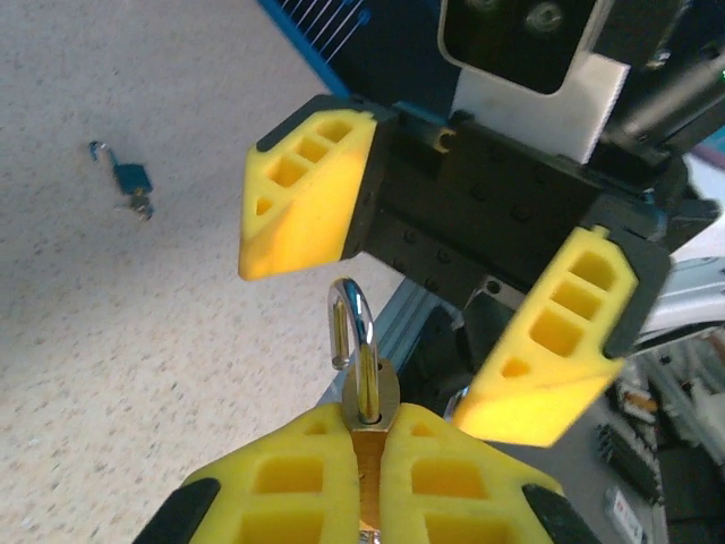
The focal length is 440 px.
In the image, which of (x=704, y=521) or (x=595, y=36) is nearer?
(x=595, y=36)

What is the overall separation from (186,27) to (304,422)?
0.571 meters

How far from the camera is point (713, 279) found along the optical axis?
14.38 inches

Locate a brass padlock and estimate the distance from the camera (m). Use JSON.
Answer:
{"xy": [369, 391], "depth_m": 0.079}

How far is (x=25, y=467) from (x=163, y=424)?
77 mm

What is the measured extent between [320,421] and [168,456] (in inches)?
10.39

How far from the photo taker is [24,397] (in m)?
0.260

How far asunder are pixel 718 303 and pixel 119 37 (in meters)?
0.604

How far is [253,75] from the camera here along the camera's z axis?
1.833ft

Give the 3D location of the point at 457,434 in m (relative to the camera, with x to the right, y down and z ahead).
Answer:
(0.017, 0.029, 0.077)

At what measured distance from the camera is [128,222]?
0.355 metres

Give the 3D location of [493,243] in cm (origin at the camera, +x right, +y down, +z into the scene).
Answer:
(4.7, -1.0, 15.9)

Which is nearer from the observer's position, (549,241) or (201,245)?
(549,241)

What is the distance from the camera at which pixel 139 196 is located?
14.49 inches

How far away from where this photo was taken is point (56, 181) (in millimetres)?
332

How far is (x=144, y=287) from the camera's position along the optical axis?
1.112 ft

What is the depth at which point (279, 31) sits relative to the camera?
2.141ft

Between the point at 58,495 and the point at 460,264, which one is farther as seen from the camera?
the point at 58,495
